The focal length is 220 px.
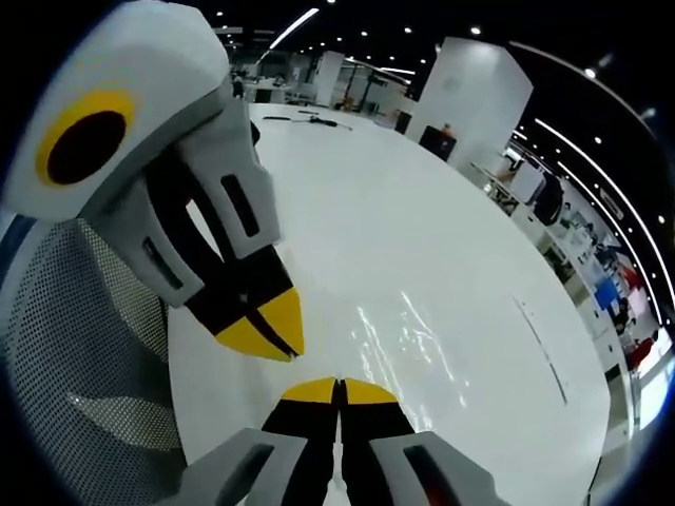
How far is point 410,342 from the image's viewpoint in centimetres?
23.6

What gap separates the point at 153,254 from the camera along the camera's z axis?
0.246 feet

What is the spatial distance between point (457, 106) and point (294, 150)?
7.414 feet

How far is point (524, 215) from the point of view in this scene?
1528 millimetres

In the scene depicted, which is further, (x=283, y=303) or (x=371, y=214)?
(x=371, y=214)

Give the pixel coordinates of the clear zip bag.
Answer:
(413, 339)

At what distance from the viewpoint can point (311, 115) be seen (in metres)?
0.977

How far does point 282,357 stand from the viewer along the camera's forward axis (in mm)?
123

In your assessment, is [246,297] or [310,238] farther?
[310,238]

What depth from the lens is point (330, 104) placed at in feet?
15.090

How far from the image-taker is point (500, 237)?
22.64 inches

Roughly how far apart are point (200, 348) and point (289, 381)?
0.286 feet

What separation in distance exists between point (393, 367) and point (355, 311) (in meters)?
0.075

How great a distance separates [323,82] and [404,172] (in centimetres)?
553.1

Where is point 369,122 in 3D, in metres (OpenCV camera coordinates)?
(0.211, -0.978, 1.274)

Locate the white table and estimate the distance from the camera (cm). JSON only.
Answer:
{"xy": [423, 190], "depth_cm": 58.3}

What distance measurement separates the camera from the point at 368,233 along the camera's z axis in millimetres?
353

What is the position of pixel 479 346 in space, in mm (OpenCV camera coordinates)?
(200, 114, 256)
